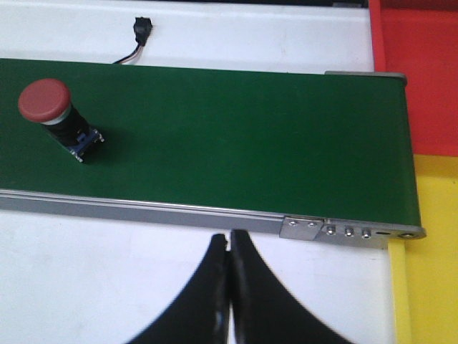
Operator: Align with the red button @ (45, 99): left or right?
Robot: Left
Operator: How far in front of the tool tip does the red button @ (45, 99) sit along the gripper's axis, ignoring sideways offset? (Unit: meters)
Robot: 0.160 meters
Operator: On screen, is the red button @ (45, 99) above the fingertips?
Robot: Yes
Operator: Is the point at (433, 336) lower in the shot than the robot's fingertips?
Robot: Yes
